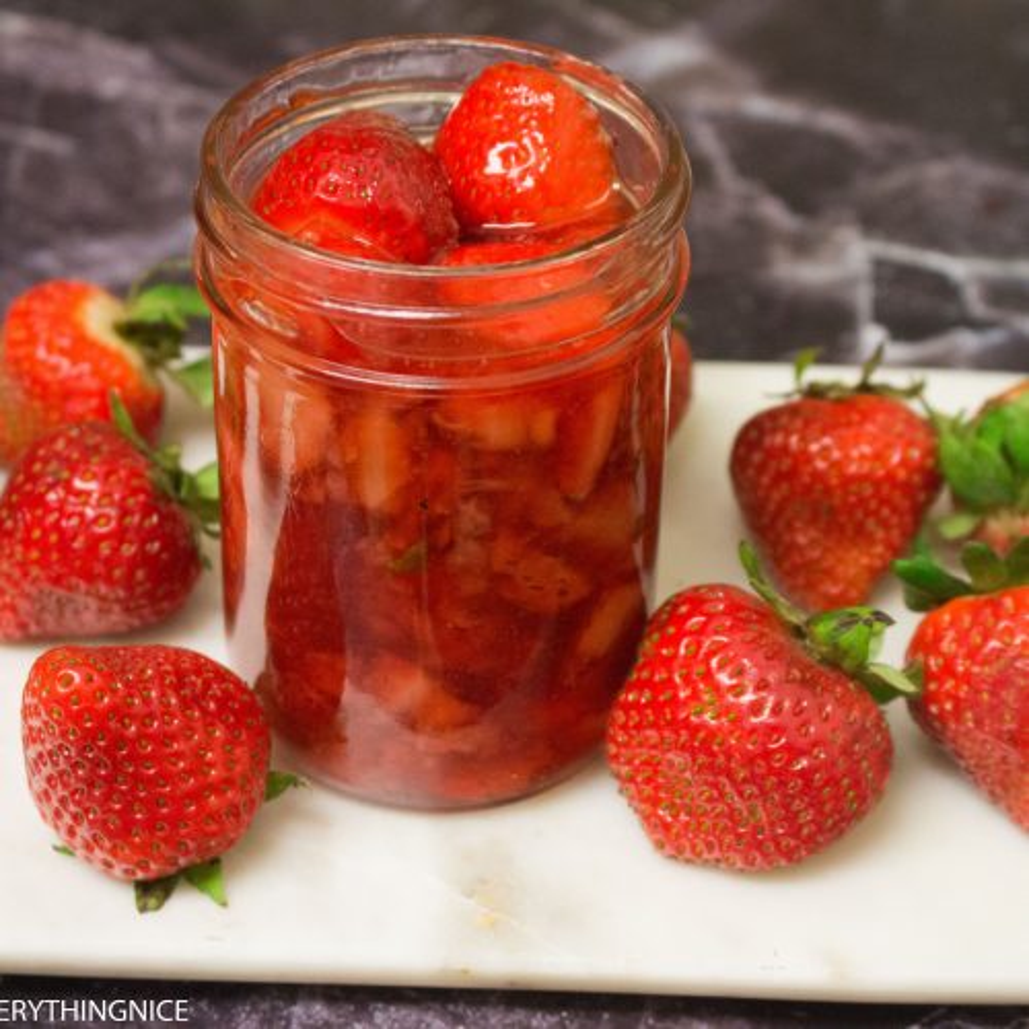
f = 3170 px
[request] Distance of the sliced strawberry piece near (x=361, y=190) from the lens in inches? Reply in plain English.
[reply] The depth at the sliced strawberry piece near (x=361, y=190) is 18 in.
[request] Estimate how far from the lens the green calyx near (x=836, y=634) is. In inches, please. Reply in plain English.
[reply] The green calyx near (x=836, y=634) is at a depth of 19 in.
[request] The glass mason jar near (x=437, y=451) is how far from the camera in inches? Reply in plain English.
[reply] From where the picture was taken, the glass mason jar near (x=437, y=451) is about 18 in away.
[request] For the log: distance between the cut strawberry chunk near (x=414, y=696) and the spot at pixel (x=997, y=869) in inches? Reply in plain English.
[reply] As the crow flies, the cut strawberry chunk near (x=414, y=696) to the spot at pixel (x=997, y=869) is 4 in.
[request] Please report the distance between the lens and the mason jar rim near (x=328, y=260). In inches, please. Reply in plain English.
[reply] The camera is separated from the mason jar rim near (x=328, y=260) by 17 in.
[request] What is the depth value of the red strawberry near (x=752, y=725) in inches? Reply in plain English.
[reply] The depth of the red strawberry near (x=752, y=725) is 18 in.
